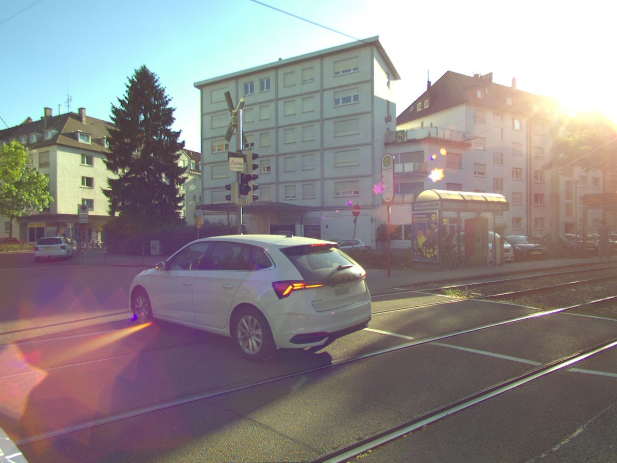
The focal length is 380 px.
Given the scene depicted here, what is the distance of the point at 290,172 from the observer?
132 feet

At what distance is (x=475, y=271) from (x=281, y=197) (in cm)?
2925

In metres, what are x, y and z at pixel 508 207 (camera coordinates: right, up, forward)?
(7.92, 0.92, 15.77)

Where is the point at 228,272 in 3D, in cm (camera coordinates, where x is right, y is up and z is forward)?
(-97, -49, 462)

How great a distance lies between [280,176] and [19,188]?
28936mm

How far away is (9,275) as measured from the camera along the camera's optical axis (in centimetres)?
1524

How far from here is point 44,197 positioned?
42777 millimetres

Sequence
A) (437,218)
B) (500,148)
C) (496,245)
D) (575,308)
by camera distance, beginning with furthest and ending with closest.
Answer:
(500,148) → (496,245) → (437,218) → (575,308)

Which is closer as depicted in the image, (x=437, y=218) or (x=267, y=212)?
(x=437, y=218)

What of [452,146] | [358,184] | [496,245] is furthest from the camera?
[452,146]

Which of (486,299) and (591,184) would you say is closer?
(486,299)

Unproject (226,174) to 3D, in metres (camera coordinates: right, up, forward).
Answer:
(-9.46, 6.35, 43.99)

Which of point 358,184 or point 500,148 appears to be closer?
point 358,184

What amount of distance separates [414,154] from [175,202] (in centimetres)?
2318

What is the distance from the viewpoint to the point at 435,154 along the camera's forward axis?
38413mm

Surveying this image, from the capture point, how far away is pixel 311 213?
39128 millimetres

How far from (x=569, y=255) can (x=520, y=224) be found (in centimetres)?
2731

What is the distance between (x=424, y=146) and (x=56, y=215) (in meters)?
41.5

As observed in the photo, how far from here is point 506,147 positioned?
44.1m

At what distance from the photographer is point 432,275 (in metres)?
12.1

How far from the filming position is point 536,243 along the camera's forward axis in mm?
20385

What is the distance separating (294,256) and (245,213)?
39171 millimetres

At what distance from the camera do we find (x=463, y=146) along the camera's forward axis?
40191 mm
